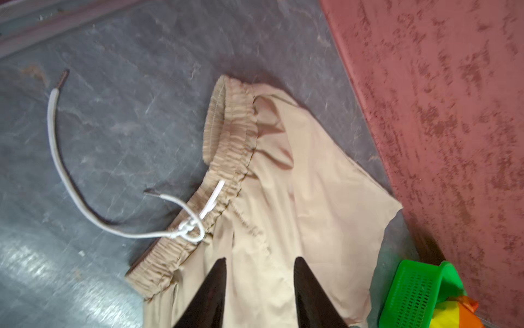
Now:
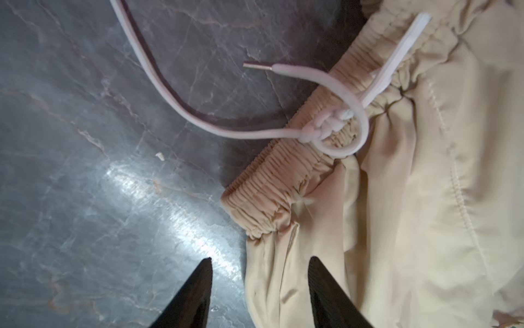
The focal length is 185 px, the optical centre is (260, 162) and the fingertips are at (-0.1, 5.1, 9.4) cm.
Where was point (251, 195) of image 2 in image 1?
[142, 271]
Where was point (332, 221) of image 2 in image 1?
[196, 278]
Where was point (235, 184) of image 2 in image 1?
[135, 264]
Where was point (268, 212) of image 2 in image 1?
[155, 279]
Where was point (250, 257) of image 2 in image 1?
[145, 312]
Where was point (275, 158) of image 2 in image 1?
[158, 248]
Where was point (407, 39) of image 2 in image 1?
[216, 190]
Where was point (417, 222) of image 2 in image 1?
[254, 268]
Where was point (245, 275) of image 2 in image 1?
[143, 326]
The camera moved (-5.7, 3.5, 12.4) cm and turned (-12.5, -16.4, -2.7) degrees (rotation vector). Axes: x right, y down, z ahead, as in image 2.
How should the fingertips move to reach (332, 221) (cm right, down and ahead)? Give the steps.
Same point in image 1: (196, 278)
Lens distortion: small
With the camera's turn undone = (196, 278) rotated by (12.5, 16.4, 2.7) degrees = (251, 222)
Shift in x = 251 - 332 = -81 px
Pixels from centre = 251 - 260 = -9 px
Depth = (focal length · move right - pixels from centre · move ahead) / shift = (185 · (-5.7) - (-9) · 12.4) / (-81) = (-1054.5 - (-111.6)) / (-81) = -942.9 / (-81) = 11.6 cm
Right of the camera ≈ 4.5 cm
Down from the camera ≈ 3.4 cm
From the fingertips = (right, down, depth) - fingertips = (4.5, 3.4, 11.6) - (-0.1, 5.1, 9.4) = (4.6, -1.7, 2.2) cm
If I closed now, would that point be between the fingertips? no
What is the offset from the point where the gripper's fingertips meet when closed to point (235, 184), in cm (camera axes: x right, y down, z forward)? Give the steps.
Same point in image 1: (135, 264)
Lens distortion: small
With the camera's turn undone = (135, 264) rotated by (12.5, 16.4, 2.7) degrees = (205, 204)
Shift in x = 205 - 235 = -30 px
Pixels from centre = 205 - 260 = -55 px
Depth = (focal length · move right - pixels from centre · move ahead) / shift = (185 · (-5.7) - (-55) · 12.4) / (-30) = (-1054.5 - (-682)) / (-30) = -372.5 / (-30) = 12.4 cm
Right of the camera = (x - centre x) · depth / focal length = (235 - 260) · 12.4 / 185 = -1.7 cm
Down from the camera = (y - centre y) · depth / focal length = (184 - 162) · 12.4 / 185 = 1.5 cm
From the fingertips = (right, down, depth) - fingertips = (-1.7, 1.5, 12.4) - (-0.1, 5.1, 9.4) = (-1.6, -3.6, 3.0) cm
If I closed now, would that point be between the fingertips? no
